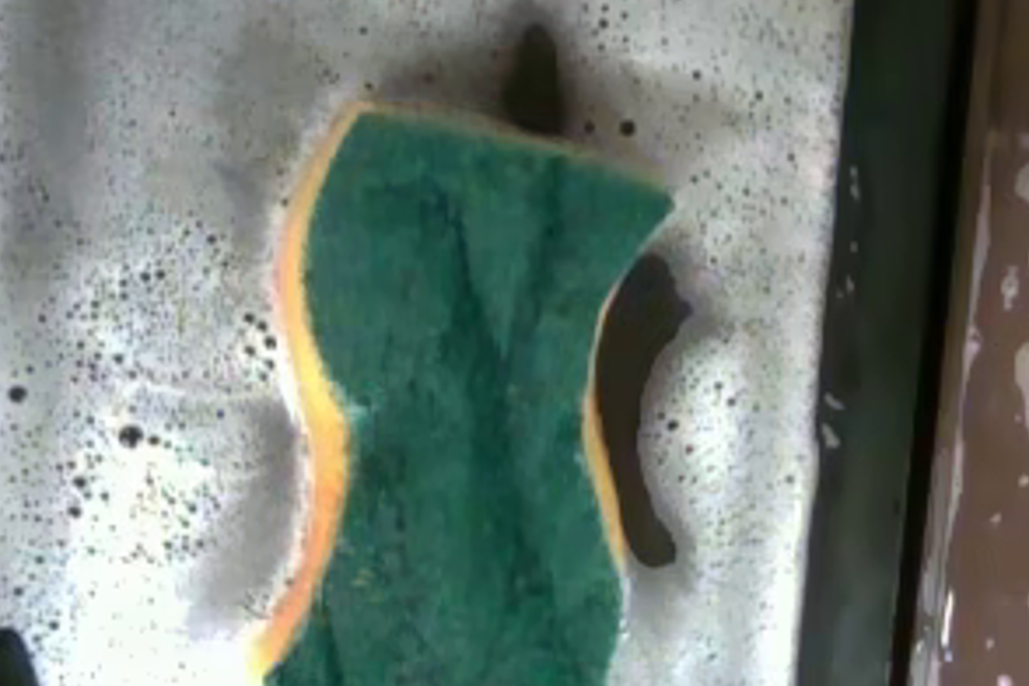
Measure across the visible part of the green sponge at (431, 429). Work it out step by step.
Actual size ≈ 5.8 cm
Endpoints: (302, 415), (604, 450)
Size in the image = sqrt((604 - 302)^2 + (450 - 415)^2) = 304 px
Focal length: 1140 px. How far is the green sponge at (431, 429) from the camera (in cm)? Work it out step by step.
Depth = focal length * actual size / size in the image = 1140 * 5.8 / 304 = 21.8 cm
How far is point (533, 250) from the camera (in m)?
0.210
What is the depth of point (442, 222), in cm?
20.5
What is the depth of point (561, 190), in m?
0.212
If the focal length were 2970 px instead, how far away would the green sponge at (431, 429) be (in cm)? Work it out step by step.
Depth = focal length * actual size / size in the image = 2970 * 5.8 / 304 = 56.7 cm
